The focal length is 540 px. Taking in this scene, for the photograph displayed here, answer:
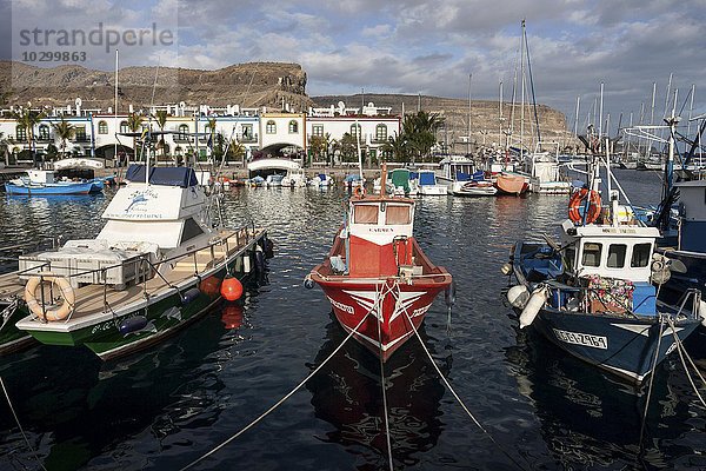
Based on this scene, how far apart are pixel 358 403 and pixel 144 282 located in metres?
7.41

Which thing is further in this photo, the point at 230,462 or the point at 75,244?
the point at 75,244

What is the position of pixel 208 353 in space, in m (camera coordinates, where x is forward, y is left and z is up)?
(15.38, 4.12, -3.38)

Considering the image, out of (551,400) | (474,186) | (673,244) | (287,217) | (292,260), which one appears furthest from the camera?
(474,186)

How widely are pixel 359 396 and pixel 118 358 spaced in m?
6.56

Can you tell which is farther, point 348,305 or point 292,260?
point 292,260

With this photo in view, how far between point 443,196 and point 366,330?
5047 cm

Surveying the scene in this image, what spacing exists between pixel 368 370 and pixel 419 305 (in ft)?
7.26

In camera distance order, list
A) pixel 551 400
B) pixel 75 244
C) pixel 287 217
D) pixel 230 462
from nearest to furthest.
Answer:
pixel 230 462
pixel 551 400
pixel 75 244
pixel 287 217

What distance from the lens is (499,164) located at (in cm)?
7512

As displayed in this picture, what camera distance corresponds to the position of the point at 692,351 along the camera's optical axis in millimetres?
16016

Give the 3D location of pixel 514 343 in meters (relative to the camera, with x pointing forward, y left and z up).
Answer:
(16.34, -4.91, -3.27)

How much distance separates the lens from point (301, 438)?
11.0 metres

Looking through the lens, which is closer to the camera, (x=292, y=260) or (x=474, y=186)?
(x=292, y=260)

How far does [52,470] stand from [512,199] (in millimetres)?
56455

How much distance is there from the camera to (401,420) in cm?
1166

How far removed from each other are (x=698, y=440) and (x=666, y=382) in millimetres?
2803

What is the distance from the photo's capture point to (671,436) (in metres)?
11.2

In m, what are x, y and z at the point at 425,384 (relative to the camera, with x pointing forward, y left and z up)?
(13.38, -1.80, -3.70)

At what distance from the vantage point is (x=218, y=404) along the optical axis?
12.5 metres

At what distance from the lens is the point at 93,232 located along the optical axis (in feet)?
117

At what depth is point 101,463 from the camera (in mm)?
10047

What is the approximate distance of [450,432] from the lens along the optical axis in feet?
37.1
